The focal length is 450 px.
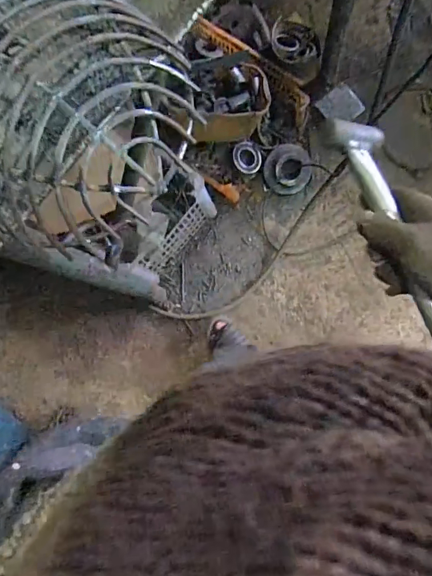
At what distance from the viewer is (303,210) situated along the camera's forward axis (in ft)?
4.277

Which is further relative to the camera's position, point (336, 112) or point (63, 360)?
point (63, 360)

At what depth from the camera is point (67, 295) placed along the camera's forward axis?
138.7 centimetres

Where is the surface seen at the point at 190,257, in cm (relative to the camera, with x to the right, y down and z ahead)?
(-7.7, -9.1, 134.1)

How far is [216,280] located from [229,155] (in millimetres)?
361

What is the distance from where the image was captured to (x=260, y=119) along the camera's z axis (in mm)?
1249

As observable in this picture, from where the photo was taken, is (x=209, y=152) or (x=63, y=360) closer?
(x=209, y=152)

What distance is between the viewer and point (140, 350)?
1352mm

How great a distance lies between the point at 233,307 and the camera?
1.324 m

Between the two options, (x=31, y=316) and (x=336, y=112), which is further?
(x=31, y=316)

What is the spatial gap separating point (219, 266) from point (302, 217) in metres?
0.282

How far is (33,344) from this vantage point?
4.774 feet

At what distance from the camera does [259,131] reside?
4.168ft

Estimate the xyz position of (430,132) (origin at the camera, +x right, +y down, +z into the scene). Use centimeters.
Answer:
(62.2, -45.2, 129.0)

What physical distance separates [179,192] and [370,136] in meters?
0.765

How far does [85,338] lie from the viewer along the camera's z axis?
4.532ft

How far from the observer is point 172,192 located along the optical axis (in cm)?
115.4

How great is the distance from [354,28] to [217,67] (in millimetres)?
483

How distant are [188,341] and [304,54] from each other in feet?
2.886

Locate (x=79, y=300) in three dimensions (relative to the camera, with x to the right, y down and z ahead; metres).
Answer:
(-0.417, 0.038, 1.370)

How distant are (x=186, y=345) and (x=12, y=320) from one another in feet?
1.911
